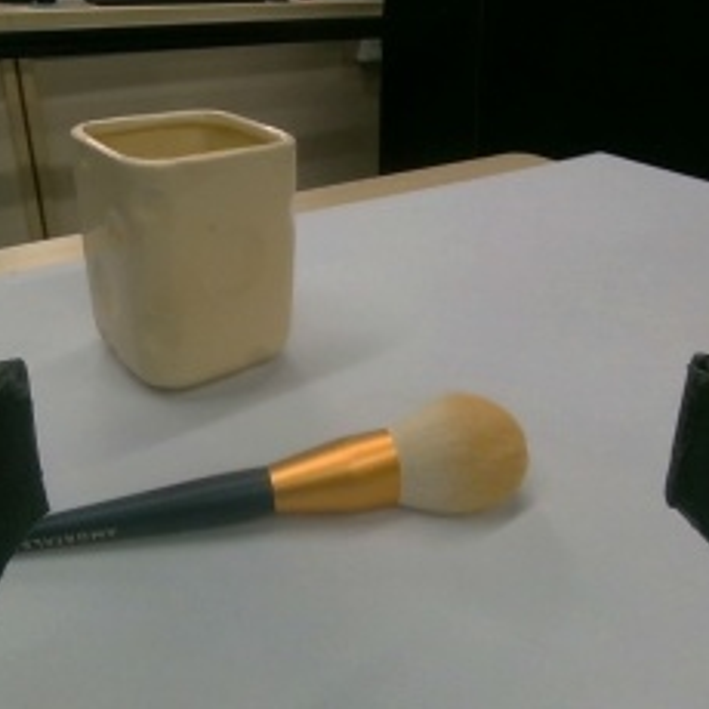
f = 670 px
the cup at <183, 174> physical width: 0.095 meters
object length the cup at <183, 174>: 0.136 meters
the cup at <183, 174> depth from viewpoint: 0.257 meters
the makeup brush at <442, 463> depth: 0.237 meters
